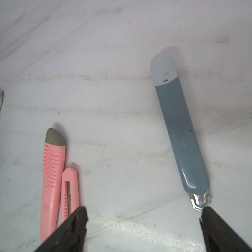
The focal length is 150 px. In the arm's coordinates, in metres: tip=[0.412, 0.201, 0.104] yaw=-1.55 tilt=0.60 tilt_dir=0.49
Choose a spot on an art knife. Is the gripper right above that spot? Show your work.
Art knife: at (182, 131)
Going straight down, the gripper lands at: (166, 181)
Error right in the image ≈ 0.019 m
Error up in the image ≈ 0.054 m
Image right, in the arm's axes = (cos(yaw), sin(yaw)) = (cos(-1.55), sin(-1.55)) = (0.021, -1.000)
Image up, in the arm's axes = (-sin(yaw), cos(yaw)) = (1.000, 0.021)
Move = error right × image right + error up × image up = 0.019 × (0.021, -1.000) + 0.054 × (1.000, 0.021) = (0.054, -0.018) m
Target = tip + move = (0.412, 0.201) + (0.054, -0.018) = (0.466, 0.183) m
Length of the move = √(0.054² + (-0.018)²) = 0.057 m
Lined up (within 0.02 m)? 0.057 ≥ 0.02, so no
